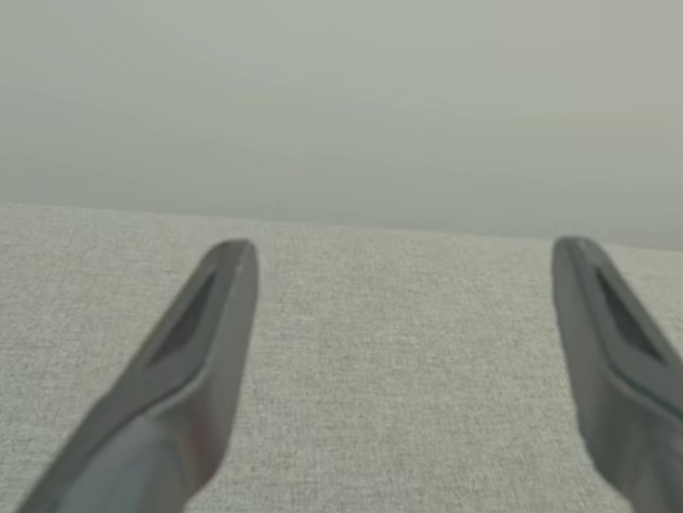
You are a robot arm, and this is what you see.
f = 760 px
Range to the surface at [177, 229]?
About 460mm
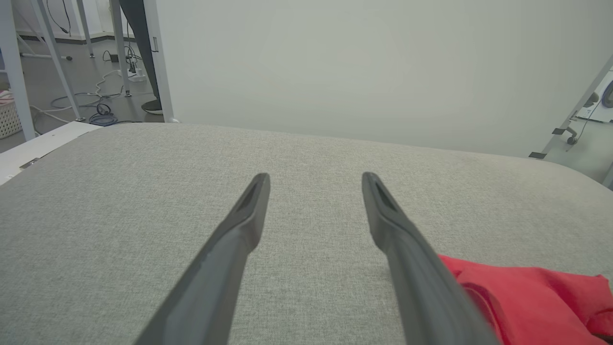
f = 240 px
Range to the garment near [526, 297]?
About 184mm
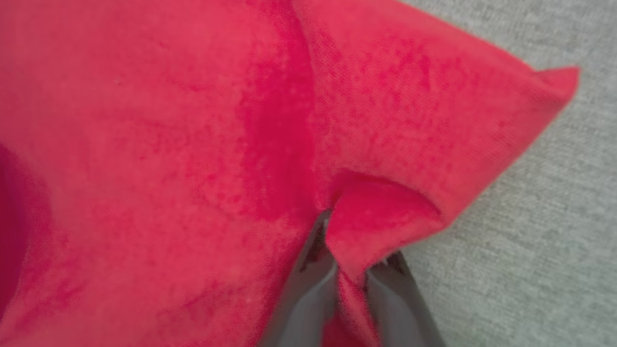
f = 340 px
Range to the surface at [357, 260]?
About 80mm
